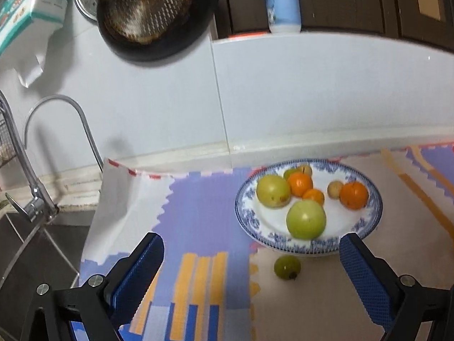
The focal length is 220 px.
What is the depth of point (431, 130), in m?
0.39
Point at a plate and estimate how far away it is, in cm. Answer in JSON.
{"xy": [369, 223], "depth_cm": 24.9}
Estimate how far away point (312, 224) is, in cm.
24.1
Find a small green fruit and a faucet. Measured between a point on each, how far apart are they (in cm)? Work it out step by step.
Small green fruit: pixel (287, 267), depth ≈ 20.7 cm
Faucet: pixel (86, 124), depth ≈ 28.2 cm
Difference in the image plane ≈ 35.6 cm
Depth difference = 28.2 − 20.7 = 7.5 cm
Straight-line distance = √(difference in the image plane² + depth difference²) = √(35.6² + 7.5²) = 36.4 cm
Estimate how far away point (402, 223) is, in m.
0.25
